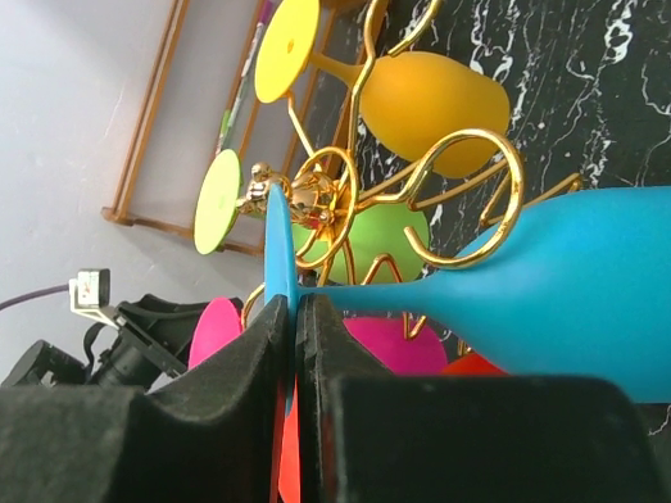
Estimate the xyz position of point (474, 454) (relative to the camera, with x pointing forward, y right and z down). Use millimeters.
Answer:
(31, 9, 13)

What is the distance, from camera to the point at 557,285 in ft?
0.518

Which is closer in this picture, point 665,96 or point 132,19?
point 665,96

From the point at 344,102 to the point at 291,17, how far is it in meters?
0.545

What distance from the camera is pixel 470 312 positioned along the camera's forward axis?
0.169m

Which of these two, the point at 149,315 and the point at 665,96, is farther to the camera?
the point at 149,315

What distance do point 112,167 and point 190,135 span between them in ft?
0.456

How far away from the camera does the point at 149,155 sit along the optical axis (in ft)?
2.704

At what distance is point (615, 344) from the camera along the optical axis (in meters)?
0.156

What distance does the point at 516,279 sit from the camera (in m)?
0.163

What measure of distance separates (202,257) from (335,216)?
68.2 centimetres

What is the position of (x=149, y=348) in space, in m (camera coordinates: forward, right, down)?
(0.502, -0.187, 0.097)

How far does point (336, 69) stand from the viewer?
32.9 centimetres

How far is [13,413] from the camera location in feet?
0.105

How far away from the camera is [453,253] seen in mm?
576

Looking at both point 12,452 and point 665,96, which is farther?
point 665,96

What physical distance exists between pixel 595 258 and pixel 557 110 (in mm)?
397

